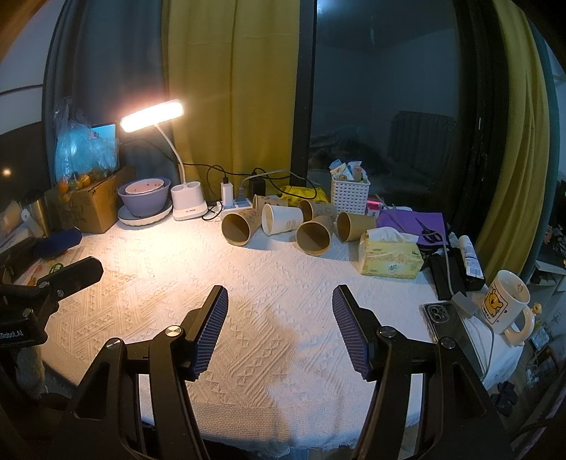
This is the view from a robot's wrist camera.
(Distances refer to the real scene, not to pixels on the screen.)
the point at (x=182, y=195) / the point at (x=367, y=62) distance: 767 mm.
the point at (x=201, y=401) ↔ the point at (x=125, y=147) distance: 723 mm.
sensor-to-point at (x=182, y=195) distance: 564 mm.
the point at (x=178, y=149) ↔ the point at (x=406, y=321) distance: 641 mm.
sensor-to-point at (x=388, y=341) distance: 67 mm.
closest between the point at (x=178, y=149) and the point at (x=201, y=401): The point at (x=201, y=401).
